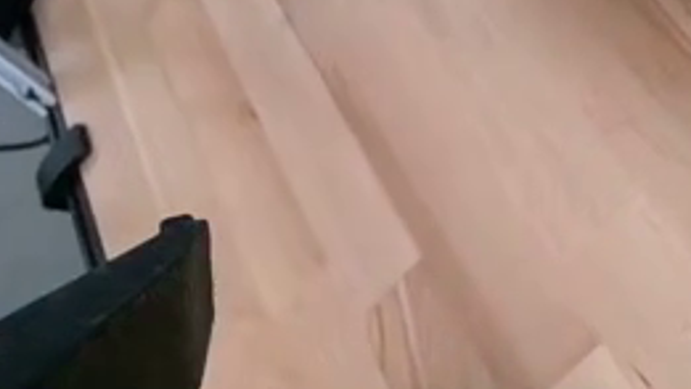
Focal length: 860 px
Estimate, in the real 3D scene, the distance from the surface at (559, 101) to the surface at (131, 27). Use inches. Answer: They're about 13.4 in apart.
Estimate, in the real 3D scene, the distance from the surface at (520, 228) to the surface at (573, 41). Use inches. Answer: They're about 3.1 in apart.
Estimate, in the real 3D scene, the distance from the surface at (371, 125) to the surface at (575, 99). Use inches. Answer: They're about 4.3 in apart.
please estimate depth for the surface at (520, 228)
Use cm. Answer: 33.8 cm.
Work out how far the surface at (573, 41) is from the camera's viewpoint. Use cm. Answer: About 33.3 cm from the camera.
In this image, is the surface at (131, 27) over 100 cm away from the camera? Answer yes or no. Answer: no
